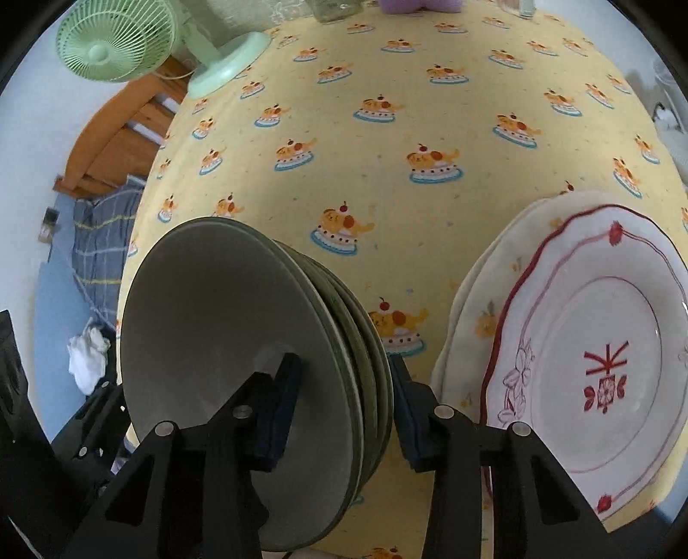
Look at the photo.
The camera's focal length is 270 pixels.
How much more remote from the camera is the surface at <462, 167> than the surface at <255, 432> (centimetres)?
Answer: 8.4 cm.
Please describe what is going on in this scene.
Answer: A black gripper is holding a stack of dark grey-green dishes over a table with a yellow patterned cloth. White plates with red decoration on the top one are stacked to the right. A green fan stands at the far end of the table, and a wooden chair or bed frame is visible to the left.
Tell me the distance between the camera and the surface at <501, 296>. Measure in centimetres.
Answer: 10.1 cm.
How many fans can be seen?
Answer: There is one fan.
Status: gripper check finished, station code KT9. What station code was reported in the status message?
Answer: The reported station code is KT9.
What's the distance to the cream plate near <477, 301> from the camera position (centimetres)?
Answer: 10.6 cm.
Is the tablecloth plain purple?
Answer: No, it's yellow with a printed pattern.
